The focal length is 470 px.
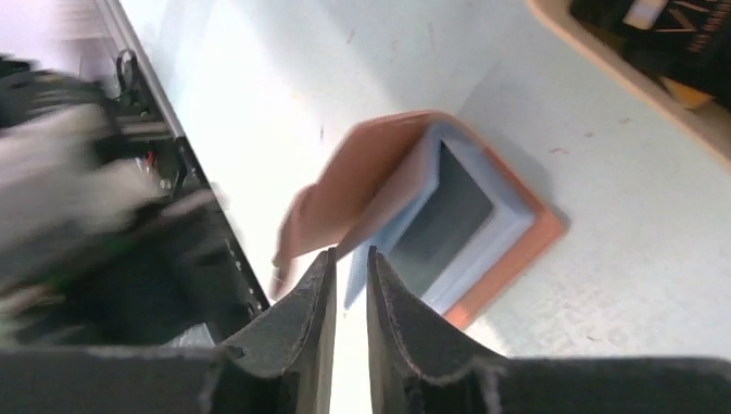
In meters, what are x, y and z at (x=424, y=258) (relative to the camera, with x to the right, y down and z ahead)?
(0.032, 0.028, 0.258)

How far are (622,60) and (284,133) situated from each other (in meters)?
0.256

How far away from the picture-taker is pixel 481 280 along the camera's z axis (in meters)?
0.253

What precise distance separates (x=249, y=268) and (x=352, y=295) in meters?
0.153

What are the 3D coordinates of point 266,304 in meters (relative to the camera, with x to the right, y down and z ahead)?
(-0.091, 0.090, 0.432)

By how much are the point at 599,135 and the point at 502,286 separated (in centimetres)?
8.9

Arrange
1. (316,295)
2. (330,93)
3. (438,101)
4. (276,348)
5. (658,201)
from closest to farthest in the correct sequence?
(276,348), (316,295), (658,201), (438,101), (330,93)

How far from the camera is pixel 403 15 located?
272 mm

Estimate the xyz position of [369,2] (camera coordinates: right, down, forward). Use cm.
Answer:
(0.3, -12.7, 29.0)

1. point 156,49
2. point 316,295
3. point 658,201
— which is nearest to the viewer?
point 316,295

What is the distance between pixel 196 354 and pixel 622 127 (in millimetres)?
206

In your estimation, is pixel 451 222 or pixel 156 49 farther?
pixel 156 49

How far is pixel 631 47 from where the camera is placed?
0.569ft

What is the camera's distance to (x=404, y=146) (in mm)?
237

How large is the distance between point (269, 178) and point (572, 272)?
260mm

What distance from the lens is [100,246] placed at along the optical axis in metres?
0.149

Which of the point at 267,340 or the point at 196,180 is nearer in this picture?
the point at 267,340

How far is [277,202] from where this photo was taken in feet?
1.297

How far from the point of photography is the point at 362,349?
339 mm

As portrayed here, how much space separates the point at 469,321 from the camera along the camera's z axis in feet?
0.867

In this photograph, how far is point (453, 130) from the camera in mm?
245

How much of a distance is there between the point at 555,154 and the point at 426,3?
0.366ft

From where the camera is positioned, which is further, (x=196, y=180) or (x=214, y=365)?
(x=196, y=180)
